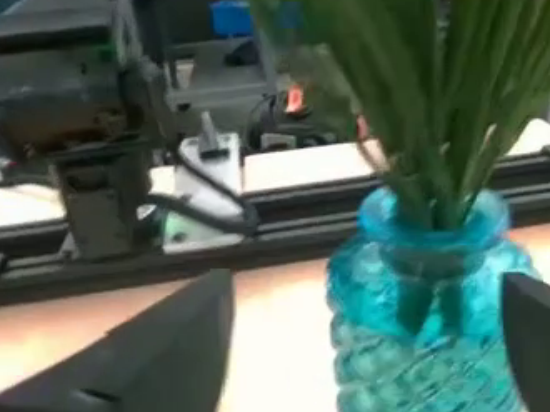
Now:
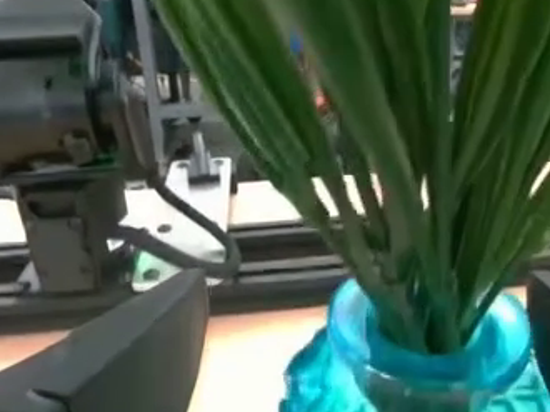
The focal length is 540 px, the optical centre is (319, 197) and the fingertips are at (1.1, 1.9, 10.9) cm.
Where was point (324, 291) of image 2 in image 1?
[332, 243]
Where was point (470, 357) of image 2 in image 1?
[466, 229]
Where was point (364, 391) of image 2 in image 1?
[388, 264]
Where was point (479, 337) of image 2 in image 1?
[470, 220]
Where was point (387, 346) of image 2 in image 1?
[404, 231]
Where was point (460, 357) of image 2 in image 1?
[458, 230]
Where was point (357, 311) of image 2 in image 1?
[377, 209]
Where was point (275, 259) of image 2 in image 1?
[288, 219]
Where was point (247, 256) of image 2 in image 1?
[263, 217]
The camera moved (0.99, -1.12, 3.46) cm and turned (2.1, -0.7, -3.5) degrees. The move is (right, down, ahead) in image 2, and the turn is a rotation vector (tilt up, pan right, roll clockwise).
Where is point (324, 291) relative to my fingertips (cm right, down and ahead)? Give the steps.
Match in image 1: (332, 243)
Lens distortion: small
With the camera's turn undone = (332, 243) rotated by (-2.1, 0.7, 3.5) degrees = (335, 264)
Shift in y = 264 - 291 = -27 px
Pixels from centre = 264 - 197 = 67 px
Depth = (focal length × move down - pixels from centre × move ahead) / shift = (540 × (-1.12) - 67 × 3.46) / (-27) = (-604.8 - 231.82) / (-27) = -836.62 / (-27) = 31.0 cm
Right of the camera = (x - centre x) × depth / focal length = (324 - 319) × 31.0 / 540 = 0.3 cm
Down from the camera = (y - centre y) × depth / focal length = (291 - 197) × 31.0 / 540 = 5.4 cm
Offset = (right, down, depth) - fingertips = (0.3, 5.4, 31.0) - (1.1, 1.9, 10.9) = (-0.8, 3.5, 20.1) cm
Between the fingers? no
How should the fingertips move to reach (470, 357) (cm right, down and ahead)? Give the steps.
Match in image 1: (466, 229)
Lens distortion: small
With the camera's turn undone = (466, 229) rotated by (-2.1, 0.7, 3.5) degrees = (471, 258)
Shift in y = 258 - 357 = -99 px
Pixels from centre = 258 - 197 = 61 px
Depth = (focal length × move down - pixels from centre × move ahead) / shift = (540 × (-1.12) - 61 × 3.46) / (-99) = (-604.8 - 211.06) / (-99) = -815.86 / (-99) = 8.2 cm
Right of the camera = (x - centre x) × depth / focal length = (470 - 319) × 8.2 / 540 = 2.3 cm
Down from the camera = (y - centre y) × depth / focal length = (357 - 197) × 8.2 / 540 = 2.4 cm
Offset = (right, down, depth) - fingertips = (2.3, 2.4, 8.2) - (1.1, 1.9, 10.9) = (1.2, 0.5, -2.7) cm
Between the fingers? maybe
